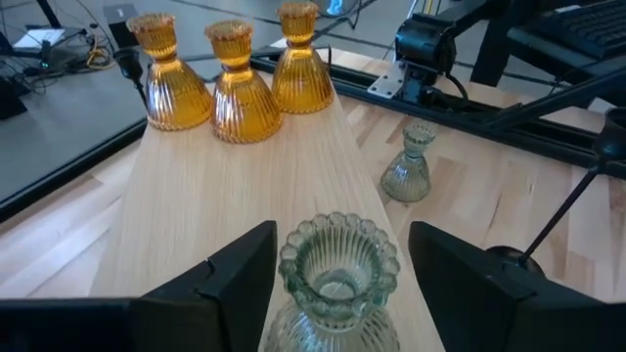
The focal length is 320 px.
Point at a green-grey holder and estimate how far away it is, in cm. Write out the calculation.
Location: (336, 269)
Opposite edges: (283, 281), (397, 281)
Apparent size = 397 - 283 = 114 px
True size ≈ 3.7 cm
Depth = focal length · true size / apparent size = 320 · 3.7 / 114 = 10.4 cm
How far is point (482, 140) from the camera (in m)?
0.532
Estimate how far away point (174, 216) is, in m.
0.231
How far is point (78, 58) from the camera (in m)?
2.726
